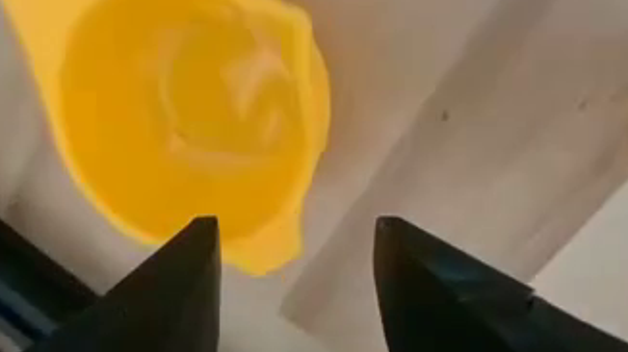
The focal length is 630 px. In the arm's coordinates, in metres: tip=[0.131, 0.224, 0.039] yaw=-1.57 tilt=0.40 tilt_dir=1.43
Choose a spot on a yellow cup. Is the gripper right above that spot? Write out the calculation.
Yellow cup: at (193, 120)
Going straight down, the gripper lands at: (368, 149)
Error right in the image: about -0.040 m
Error up in the image: about 0.006 m
Image right, in the arm's axes = (cos(yaw), sin(yaw)) = (cos(-1.57), sin(-1.57)) = (0.001, -1.000)
Image up, in the arm's axes = (-sin(yaw), cos(yaw)) = (1.000, 0.001)
Move = error right * image right + error up * image up = -0.040 * (0.001, -1.000) + 0.006 * (1.000, 0.001) = (0.006, 0.040) m
Target = tip + move = (0.131, 0.224) + (0.006, 0.040) = (0.137, 0.264) m
Distance to move = sqrt(0.006^2 + 0.040^2) = 0.040 m
Lined up (within 0.02 m)? 0.040 >= 0.02, so no
